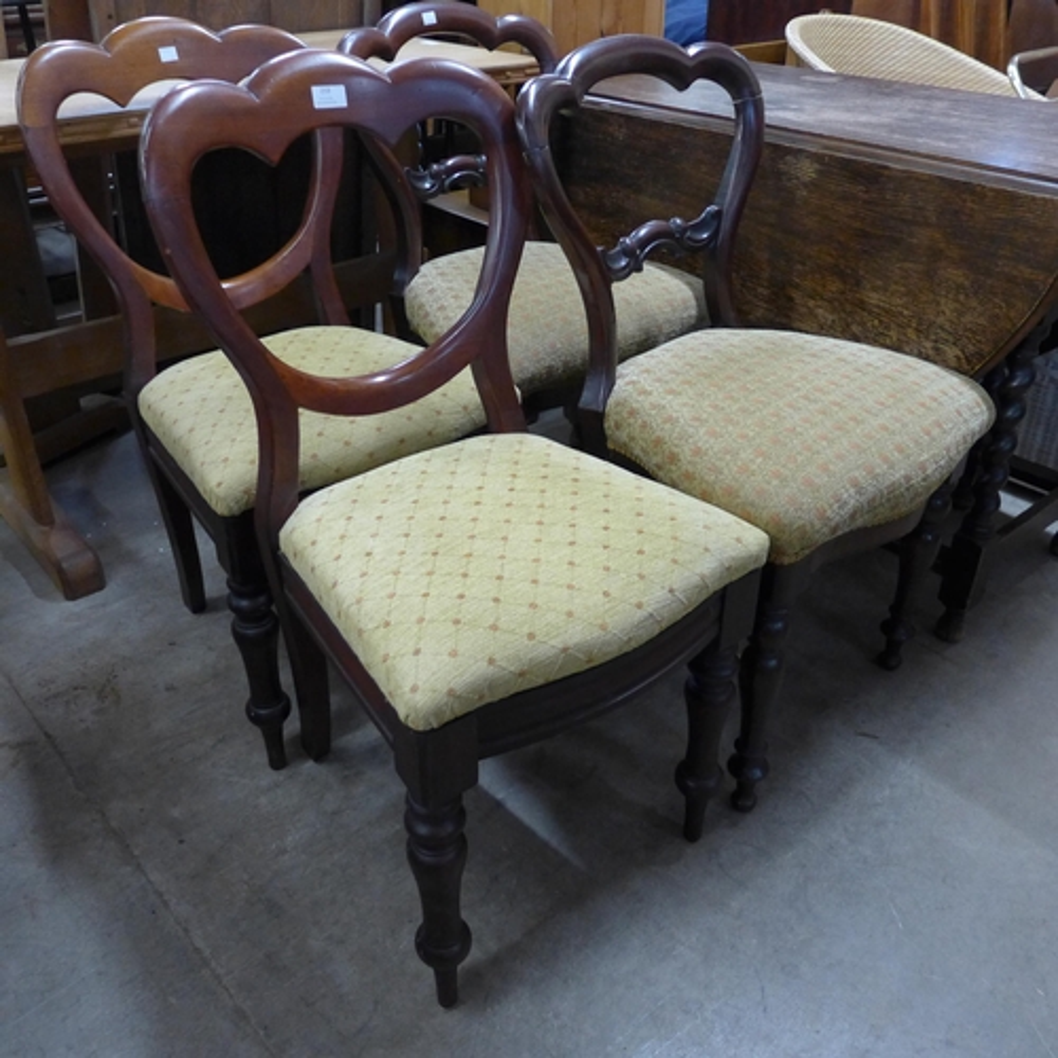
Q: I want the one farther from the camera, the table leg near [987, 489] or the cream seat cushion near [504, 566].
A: The table leg is the farther one.
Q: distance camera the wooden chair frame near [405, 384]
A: 158.7 centimetres, roughly.
